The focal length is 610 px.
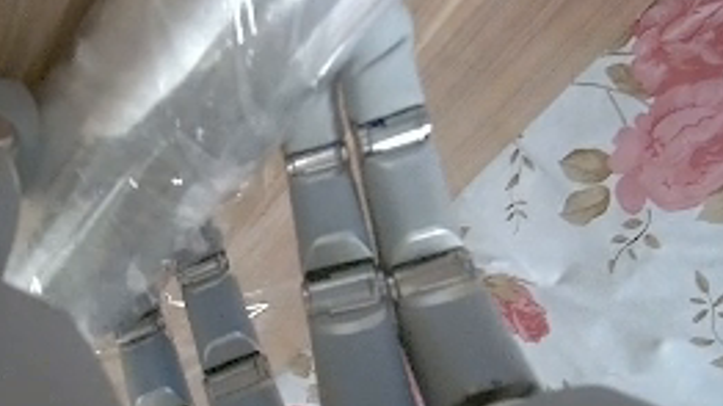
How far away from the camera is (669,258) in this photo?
39.0cm

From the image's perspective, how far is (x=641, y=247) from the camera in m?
0.396

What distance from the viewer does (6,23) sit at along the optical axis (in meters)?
0.102

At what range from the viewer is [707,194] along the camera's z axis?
15.09 inches

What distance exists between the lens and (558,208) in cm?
41.3

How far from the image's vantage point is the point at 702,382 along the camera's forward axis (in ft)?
1.240

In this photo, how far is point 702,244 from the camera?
383 mm

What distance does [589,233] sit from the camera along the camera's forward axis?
40.9 cm

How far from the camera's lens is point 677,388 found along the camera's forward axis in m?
0.383
